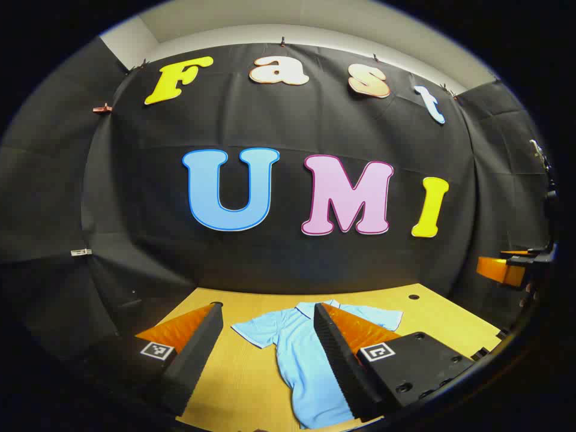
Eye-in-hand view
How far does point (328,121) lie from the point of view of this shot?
644 millimetres from the camera.

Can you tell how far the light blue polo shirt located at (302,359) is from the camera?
Roughly 352 millimetres.

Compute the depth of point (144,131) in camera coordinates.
550 millimetres or so.

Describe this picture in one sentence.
A wide-angle view past a two-fingered gripper shows a light blue shirt lying on a wooden-looking table, with black sheets behind it carrying colorful letters that read "Fast UMI".

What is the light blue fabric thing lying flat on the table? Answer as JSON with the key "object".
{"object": "shirt"}

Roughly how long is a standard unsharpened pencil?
About 19 cm (7.5 inches)

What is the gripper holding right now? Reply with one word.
Nothing

